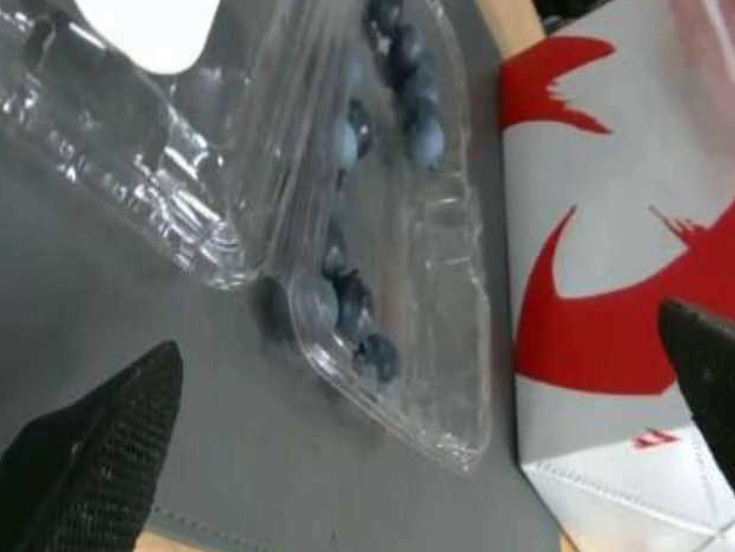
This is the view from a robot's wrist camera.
What's the depth of point (310, 432) in this frame in cm?
Answer: 18.3
What's the depth of point (212, 138) in this frame in cm?
Answer: 16.8
What's the depth of point (623, 538) in this frame in cm?
Answer: 36.6
